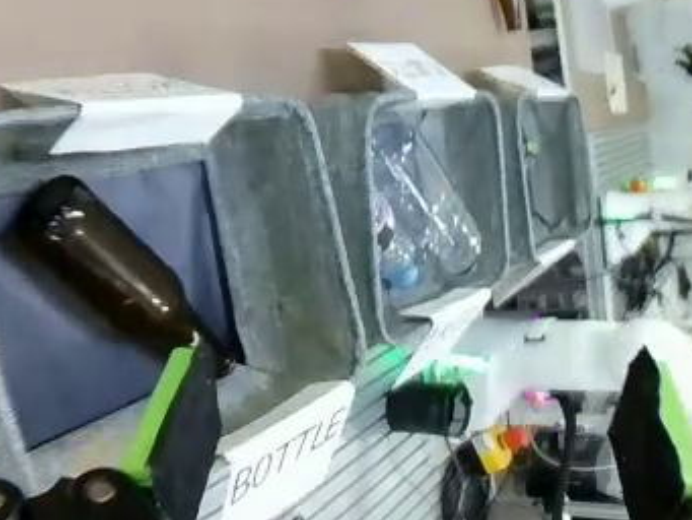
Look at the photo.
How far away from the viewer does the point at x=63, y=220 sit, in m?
0.409
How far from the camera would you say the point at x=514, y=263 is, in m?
0.921
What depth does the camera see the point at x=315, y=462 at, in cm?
53.5
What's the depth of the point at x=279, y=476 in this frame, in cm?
49.4
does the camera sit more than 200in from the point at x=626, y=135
Nope.
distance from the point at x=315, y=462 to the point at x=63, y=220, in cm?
25.6
